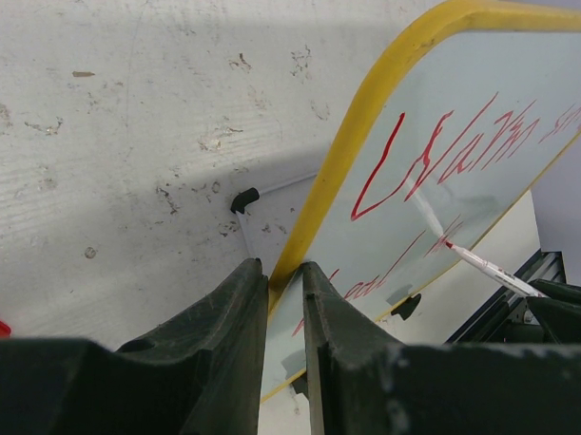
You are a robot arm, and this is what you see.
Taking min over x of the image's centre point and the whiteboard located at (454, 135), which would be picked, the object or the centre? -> the centre
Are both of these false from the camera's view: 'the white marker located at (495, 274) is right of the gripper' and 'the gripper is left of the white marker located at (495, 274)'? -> no
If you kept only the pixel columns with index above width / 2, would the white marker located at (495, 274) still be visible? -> yes
